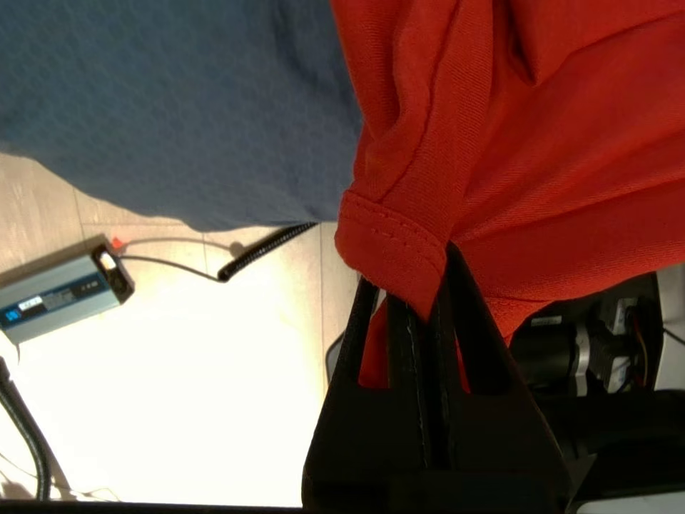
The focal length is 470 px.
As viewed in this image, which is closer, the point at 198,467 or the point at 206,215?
the point at 206,215

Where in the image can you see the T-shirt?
(392, 243)

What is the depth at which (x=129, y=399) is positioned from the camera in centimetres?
93.3

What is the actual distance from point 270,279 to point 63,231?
14.27 inches

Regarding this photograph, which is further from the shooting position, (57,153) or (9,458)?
(9,458)

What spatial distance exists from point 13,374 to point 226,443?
0.42 metres

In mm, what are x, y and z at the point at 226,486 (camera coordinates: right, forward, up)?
(-250, 1017, -499)

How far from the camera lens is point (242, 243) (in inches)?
32.84

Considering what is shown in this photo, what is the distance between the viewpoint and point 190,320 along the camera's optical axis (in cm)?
88.5

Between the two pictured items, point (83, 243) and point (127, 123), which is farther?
point (83, 243)

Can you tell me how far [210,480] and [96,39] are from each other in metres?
1.01

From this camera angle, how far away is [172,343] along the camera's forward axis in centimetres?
89.8

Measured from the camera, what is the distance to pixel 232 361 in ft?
3.01

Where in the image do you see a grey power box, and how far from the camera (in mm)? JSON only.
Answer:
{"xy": [53, 288], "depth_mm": 818}

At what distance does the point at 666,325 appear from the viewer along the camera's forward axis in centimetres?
60.0

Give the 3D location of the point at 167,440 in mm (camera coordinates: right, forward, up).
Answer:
(-356, 967, -375)

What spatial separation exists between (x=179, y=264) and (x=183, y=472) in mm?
469

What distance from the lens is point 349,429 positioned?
7.6 cm

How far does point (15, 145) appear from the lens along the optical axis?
0.23m
